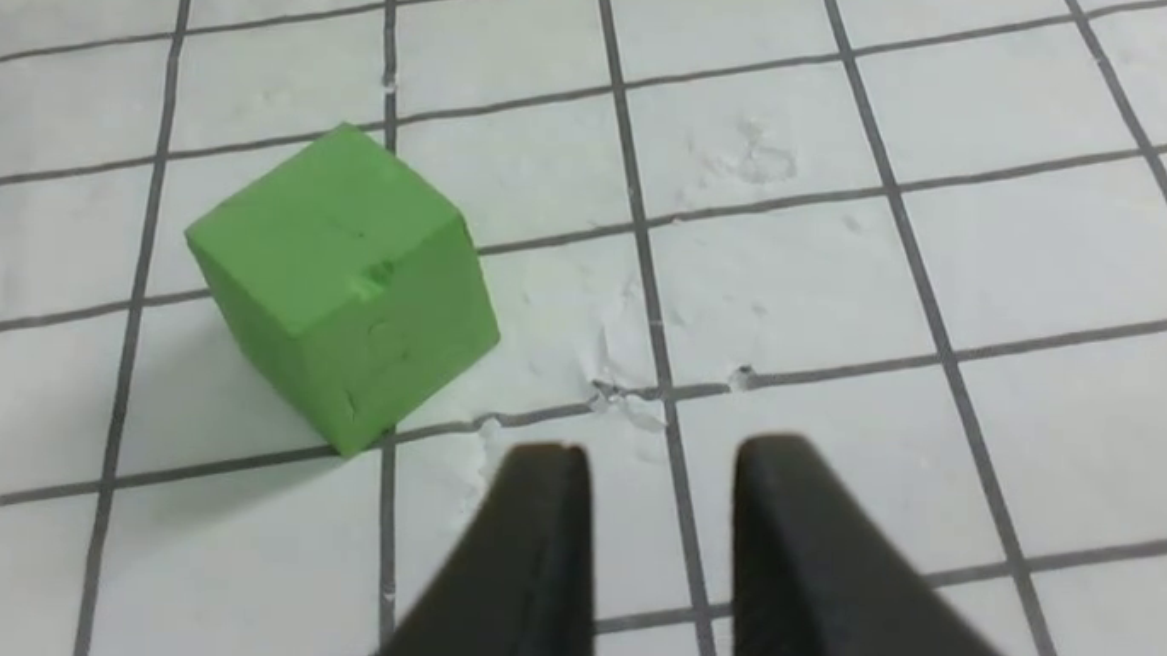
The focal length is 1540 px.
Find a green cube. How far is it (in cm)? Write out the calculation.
Position in the image: (334, 253)
Edge pixels: (267, 173), (436, 391)
Span in the image = √((436 - 267)² + (391 - 173)²) = 276 px
Actual span ≈ 4.8 cm
Distance = focal length · actual span / span in the image = 1540 · 4.8 / 276 = 26.8 cm
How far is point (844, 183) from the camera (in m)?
0.299
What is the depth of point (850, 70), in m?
0.322
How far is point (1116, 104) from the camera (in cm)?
30.4
